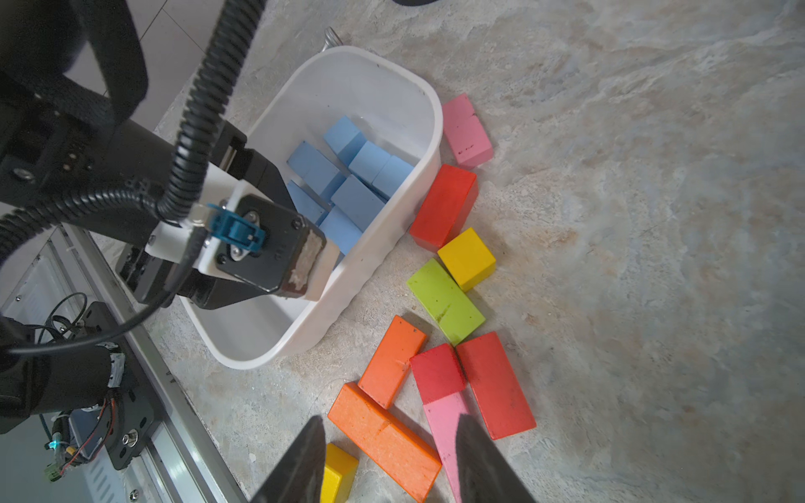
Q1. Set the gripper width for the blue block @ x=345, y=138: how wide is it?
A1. 31 millimeters

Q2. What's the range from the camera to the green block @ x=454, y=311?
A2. 211 millimeters

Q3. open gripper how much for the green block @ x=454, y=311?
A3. 30 millimeters

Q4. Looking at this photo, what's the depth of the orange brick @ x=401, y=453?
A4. 201 millimeters

